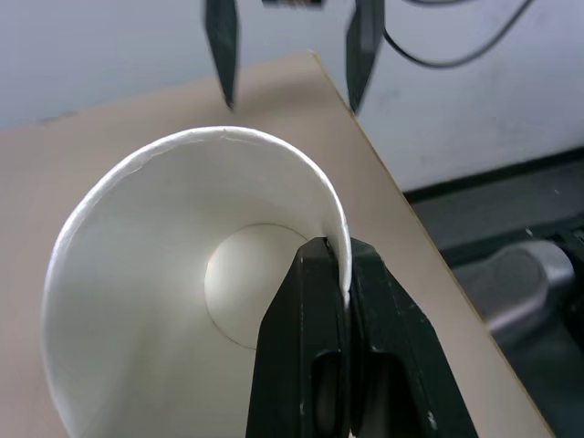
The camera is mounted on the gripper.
Prompt: At what distance from the camera does point [494, 272] appear (centimeters)? Number only.
Response: 44.3

Prompt: Point [225, 204] — depth (centimeters)? Number only.
Response: 12.2

Prompt: How far from the camera would you say point [235, 57] is (centimeters)? Number only.
Response: 17.5

Prompt: From where this photo was taken, how far away is point [465, 122] (centimeters)? Number only.
Response: 92.1

Prompt: Point [346, 393] and point [525, 130]: which one is nearer to the camera?
Response: point [346, 393]

